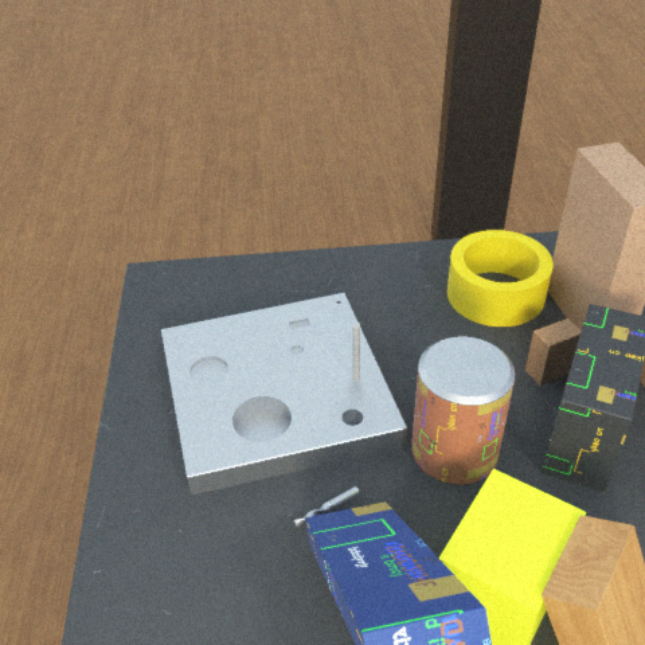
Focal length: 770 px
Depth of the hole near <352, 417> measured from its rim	1.7cm
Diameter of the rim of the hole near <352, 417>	1.9cm
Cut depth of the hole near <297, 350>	0.3cm
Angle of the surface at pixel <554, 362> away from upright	0°
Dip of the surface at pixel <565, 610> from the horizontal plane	90°
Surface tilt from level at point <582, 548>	24°
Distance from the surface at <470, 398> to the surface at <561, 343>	16.6cm
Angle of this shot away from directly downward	47°
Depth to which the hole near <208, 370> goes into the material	0.5cm
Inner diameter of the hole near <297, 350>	1.3cm
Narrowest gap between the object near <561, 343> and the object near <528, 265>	5.5cm
